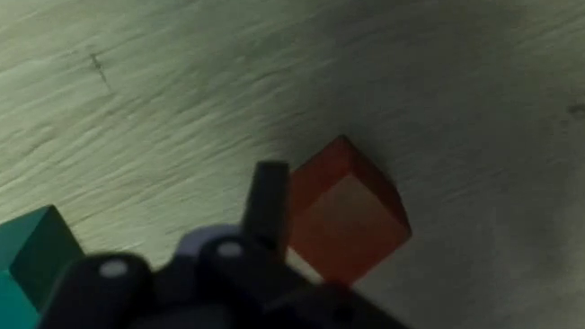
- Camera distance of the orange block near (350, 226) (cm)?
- 25.1cm
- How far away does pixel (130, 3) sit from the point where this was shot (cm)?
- 25.7cm
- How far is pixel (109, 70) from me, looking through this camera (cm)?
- 26.8cm
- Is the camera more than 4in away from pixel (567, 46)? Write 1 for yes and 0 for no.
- 1
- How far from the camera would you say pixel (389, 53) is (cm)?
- 26.8cm
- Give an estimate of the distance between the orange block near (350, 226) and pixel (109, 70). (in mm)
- 115mm
